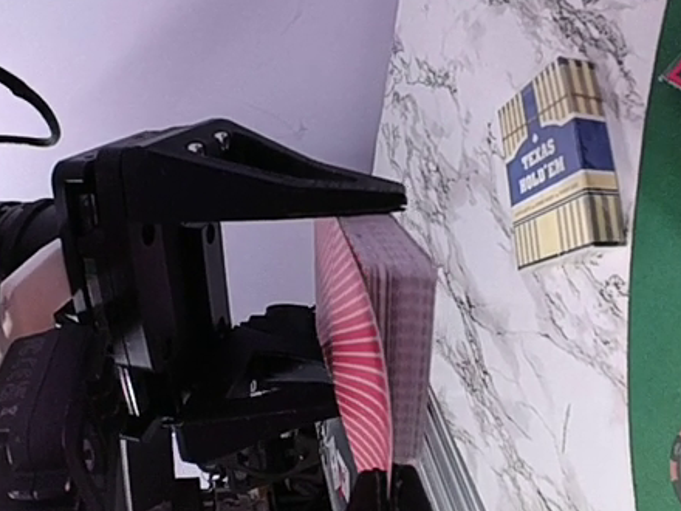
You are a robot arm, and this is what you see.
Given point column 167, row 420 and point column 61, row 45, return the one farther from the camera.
Given point column 167, row 420 and point column 61, row 45, the farther one from the lens is point column 61, row 45.

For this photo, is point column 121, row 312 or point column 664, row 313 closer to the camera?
Out of point column 121, row 312 and point column 664, row 313, closest to the camera is point column 121, row 312.

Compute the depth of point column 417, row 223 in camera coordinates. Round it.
The camera sees point column 417, row 223 at a depth of 0.47 m.

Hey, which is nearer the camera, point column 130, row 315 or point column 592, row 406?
Out of point column 130, row 315 and point column 592, row 406, closest to the camera is point column 130, row 315.

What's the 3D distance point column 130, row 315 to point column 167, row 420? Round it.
Point column 167, row 420 lies at a distance from point column 130, row 315 of about 0.05 m.

